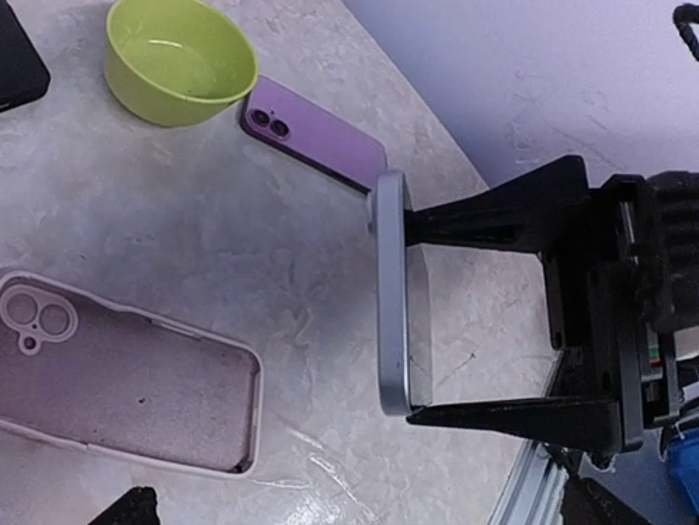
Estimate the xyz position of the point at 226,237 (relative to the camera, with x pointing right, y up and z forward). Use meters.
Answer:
(-0.079, 0.016, 0.312)

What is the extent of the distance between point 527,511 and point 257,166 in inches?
14.20

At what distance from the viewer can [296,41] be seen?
0.48m

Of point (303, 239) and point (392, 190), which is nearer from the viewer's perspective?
point (392, 190)

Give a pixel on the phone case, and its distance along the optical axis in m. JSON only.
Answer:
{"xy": [115, 382], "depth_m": 0.224}

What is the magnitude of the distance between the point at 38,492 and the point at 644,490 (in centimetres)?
67.2

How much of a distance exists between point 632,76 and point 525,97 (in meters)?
0.15

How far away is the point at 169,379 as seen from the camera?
0.24 metres

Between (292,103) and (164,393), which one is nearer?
(164,393)

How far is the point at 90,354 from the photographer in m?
0.22

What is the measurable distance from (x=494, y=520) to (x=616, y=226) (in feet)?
0.90

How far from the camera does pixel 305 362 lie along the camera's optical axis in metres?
0.31

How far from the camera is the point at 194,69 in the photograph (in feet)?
1.11

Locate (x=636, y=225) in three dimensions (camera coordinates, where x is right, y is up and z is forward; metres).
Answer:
(0.111, 0.015, 0.170)

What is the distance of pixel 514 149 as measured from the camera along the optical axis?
0.65m

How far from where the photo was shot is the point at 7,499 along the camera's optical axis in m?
0.16

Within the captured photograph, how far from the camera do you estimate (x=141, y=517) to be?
84 millimetres

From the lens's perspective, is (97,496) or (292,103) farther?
(292,103)
